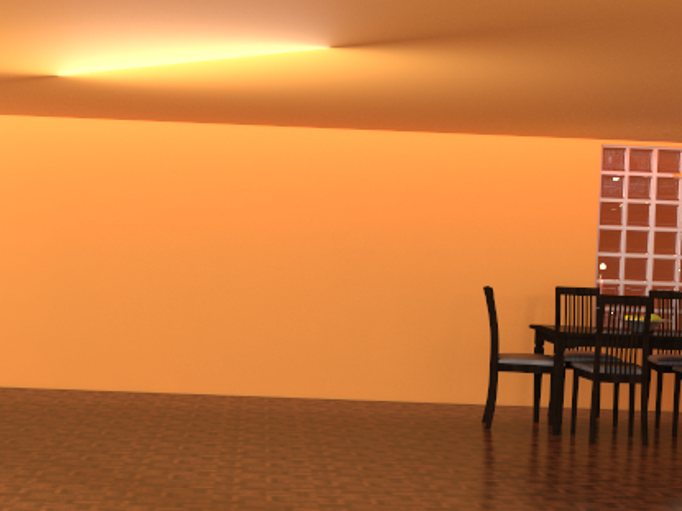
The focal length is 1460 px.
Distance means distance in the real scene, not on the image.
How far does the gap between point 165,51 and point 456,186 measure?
4.30 m

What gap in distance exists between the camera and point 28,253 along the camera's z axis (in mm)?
9294

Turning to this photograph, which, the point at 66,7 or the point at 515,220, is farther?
the point at 515,220

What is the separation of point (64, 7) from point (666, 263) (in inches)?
236

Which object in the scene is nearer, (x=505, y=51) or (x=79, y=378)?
(x=505, y=51)

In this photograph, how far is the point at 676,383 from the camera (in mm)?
8265

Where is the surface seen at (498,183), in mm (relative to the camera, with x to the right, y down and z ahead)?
(1017, -466, 9457)

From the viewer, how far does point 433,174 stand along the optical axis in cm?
943

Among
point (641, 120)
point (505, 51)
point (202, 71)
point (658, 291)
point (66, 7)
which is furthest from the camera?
point (658, 291)

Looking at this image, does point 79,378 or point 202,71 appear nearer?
point 202,71

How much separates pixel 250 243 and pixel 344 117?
1.58 metres

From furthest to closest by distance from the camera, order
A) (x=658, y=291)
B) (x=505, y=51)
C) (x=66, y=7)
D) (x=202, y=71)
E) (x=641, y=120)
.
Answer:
(x=658, y=291), (x=641, y=120), (x=202, y=71), (x=505, y=51), (x=66, y=7)

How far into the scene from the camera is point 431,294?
9.45 meters

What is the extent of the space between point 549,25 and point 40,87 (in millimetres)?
3322

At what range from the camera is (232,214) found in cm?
937

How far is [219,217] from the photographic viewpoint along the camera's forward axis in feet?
30.7

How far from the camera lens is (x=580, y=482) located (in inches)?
257

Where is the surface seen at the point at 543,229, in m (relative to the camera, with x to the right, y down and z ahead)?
(1.31, -0.17, 9.48)

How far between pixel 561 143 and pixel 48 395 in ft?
11.9

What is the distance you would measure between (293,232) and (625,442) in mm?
2625

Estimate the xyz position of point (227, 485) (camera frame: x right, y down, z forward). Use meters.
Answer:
(-0.47, 0.96, 6.05)

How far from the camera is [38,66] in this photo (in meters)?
6.05

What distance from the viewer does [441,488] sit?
6.20 m
